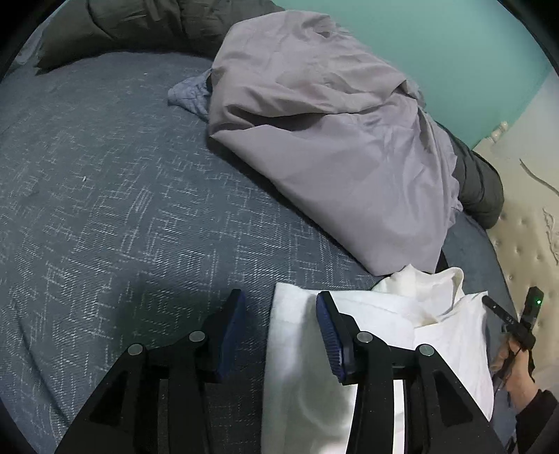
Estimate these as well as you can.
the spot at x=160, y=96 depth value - 0.185 m
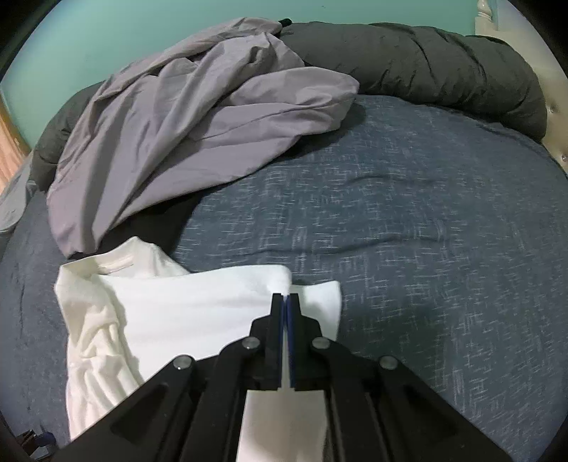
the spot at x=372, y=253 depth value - 0.168 m
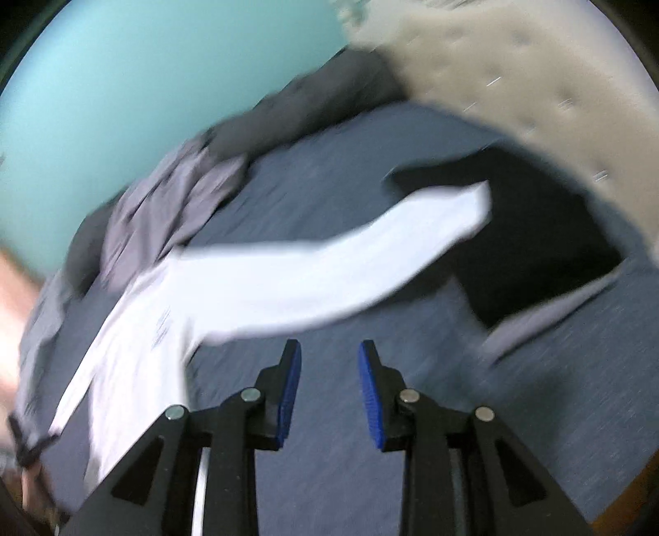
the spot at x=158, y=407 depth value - 0.325 m
